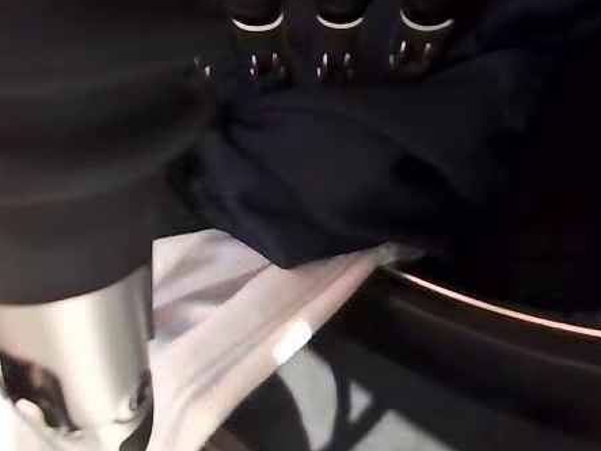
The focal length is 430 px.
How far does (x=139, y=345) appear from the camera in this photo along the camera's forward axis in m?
0.079

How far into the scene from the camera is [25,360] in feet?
0.234

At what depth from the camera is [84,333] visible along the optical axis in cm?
7.0

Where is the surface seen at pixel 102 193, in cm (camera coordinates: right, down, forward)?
(-2.8, -0.4, 5.9)

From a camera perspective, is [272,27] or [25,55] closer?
[25,55]

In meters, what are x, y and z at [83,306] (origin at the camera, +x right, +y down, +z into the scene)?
(-0.035, 0.013, 0.068)

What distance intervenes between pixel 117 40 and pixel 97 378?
5.8 centimetres

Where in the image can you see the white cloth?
[235, 334]

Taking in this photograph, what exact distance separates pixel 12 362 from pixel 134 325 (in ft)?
0.069

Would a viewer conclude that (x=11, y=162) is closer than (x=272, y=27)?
Yes

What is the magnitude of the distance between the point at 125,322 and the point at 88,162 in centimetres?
3.2

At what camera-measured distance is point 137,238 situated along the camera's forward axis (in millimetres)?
68

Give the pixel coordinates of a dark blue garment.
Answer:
(385, 160)

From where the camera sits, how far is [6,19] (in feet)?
0.138

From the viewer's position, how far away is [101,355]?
0.242 ft

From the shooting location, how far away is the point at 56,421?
3.07 inches

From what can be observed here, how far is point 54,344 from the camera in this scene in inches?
2.76
